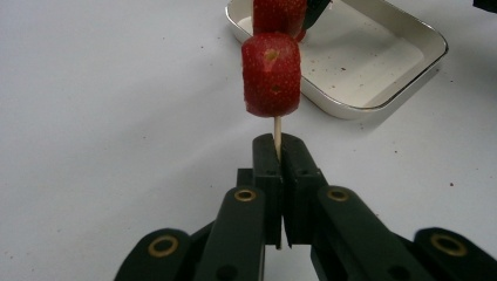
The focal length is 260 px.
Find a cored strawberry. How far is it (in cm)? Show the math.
Pixel: (270, 49)
Endpoints: (269, 32), (274, 115)
Apparent size = √((274 − 269)² + (115 − 32)²) = 83 px
True size ≈ 2.6 cm
Distance = focal length × true size ÷ apparent size = 260 × 2.6 ÷ 83 = 8.1 cm
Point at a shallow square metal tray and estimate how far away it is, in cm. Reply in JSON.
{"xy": [372, 48], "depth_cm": 22.4}
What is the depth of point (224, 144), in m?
0.15
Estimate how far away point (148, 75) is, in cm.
18.0
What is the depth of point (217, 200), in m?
0.14
